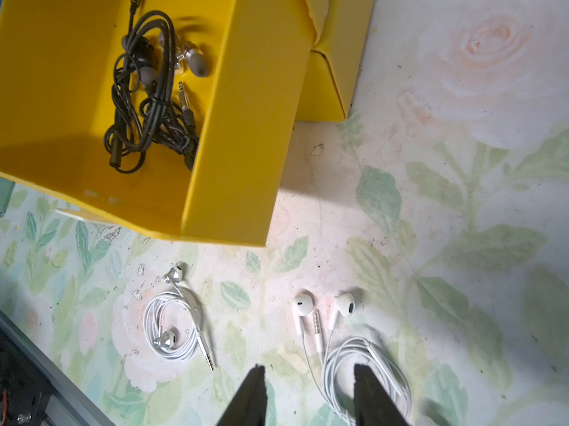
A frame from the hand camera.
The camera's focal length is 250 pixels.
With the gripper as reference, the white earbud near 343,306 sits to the right.
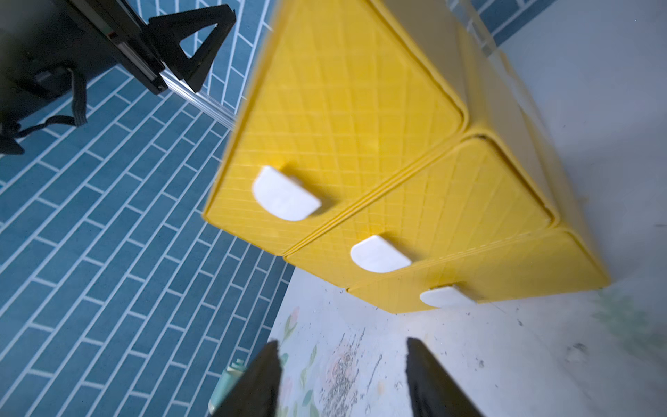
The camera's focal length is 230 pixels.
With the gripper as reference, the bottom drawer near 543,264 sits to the right.
